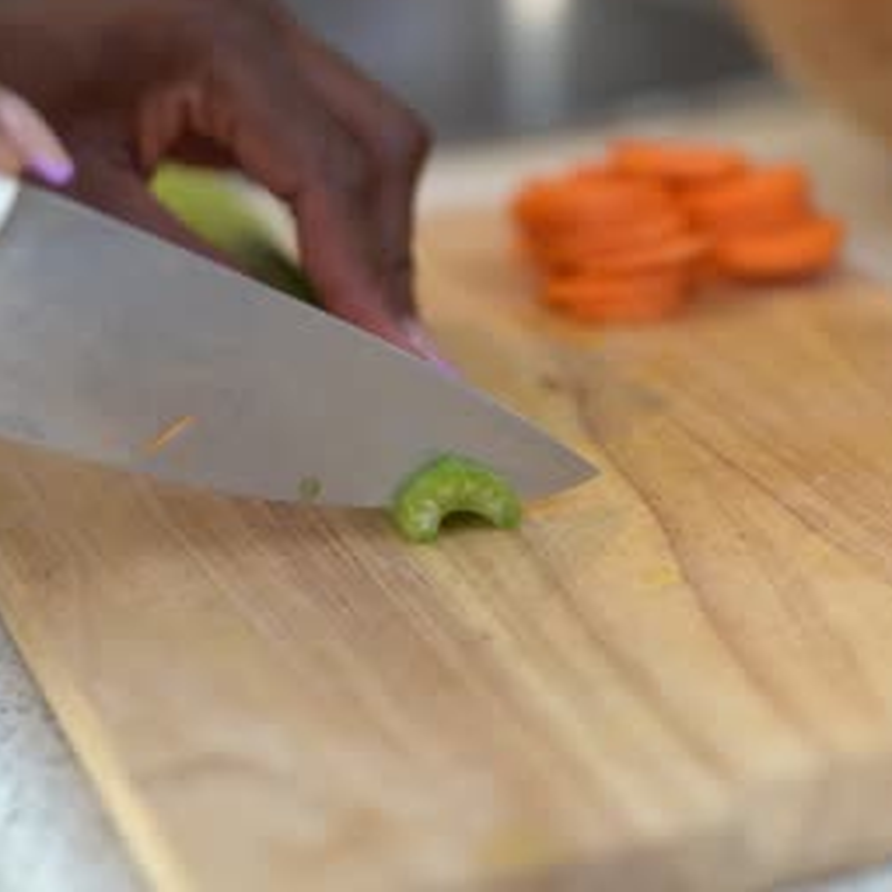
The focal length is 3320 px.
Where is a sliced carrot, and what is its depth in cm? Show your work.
Position in the image: (638, 257)
Opposite edges: (550, 264), (708, 246)
Size in the image = √((708 − 550)² + (264 − 246)²) = 159 px
Real size ≈ 3.8 cm
Depth = focal length × real size ÷ size in the image = 3320 × 3.8 ÷ 159 = 79.3 cm
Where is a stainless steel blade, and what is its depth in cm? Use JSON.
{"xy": [180, 372], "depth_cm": 64.0}
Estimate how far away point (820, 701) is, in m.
0.614
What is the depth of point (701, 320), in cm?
80.3
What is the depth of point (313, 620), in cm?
64.7
